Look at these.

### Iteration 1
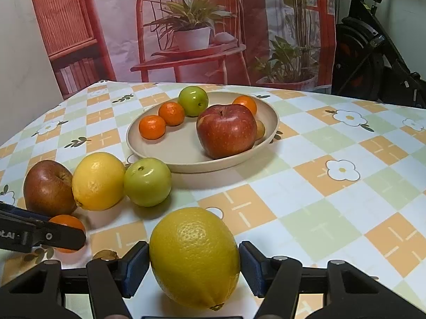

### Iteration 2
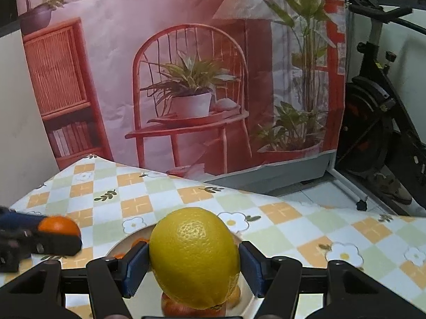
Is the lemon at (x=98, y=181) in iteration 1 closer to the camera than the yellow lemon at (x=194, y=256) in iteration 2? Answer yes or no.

no

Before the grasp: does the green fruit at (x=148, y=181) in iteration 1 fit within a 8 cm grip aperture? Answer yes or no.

yes

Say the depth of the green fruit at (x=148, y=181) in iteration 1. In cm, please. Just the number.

23.5

